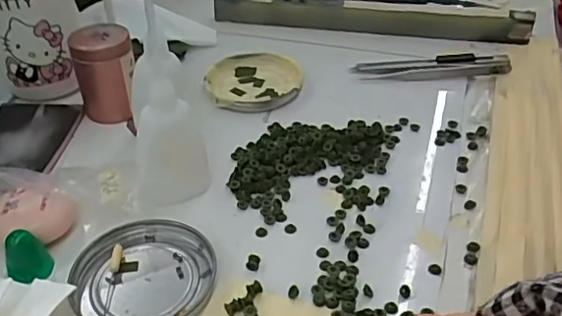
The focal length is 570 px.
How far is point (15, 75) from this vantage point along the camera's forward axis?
0.447 metres

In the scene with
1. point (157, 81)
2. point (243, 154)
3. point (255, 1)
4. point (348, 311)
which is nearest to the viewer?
point (348, 311)

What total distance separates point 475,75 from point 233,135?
213 mm

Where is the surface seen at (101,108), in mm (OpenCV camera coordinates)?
(-139, -38, 441)

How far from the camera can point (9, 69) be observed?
444 mm

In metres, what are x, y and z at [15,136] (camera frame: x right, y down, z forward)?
(-0.196, -0.016, 0.417)

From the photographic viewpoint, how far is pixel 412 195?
37.3 centimetres

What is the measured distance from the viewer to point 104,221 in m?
0.342

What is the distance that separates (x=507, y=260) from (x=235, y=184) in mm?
170

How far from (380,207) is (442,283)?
6.6 cm

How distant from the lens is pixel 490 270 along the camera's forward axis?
1.055ft

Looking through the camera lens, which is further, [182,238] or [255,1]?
[255,1]

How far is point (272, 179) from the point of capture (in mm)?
381

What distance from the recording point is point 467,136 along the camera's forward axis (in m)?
0.421

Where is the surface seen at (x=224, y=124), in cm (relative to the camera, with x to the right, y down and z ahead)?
(-4.3, -2.5, 43.1)

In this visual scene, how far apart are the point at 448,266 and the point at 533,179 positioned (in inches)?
3.90

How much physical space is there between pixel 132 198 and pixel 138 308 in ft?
0.227

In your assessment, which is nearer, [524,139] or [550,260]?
[550,260]

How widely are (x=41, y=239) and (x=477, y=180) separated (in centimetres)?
27.6

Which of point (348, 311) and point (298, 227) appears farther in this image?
point (298, 227)

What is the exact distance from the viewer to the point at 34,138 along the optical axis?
0.413 m

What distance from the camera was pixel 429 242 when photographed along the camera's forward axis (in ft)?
1.125

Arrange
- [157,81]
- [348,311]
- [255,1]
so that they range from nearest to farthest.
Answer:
[348,311] < [157,81] < [255,1]
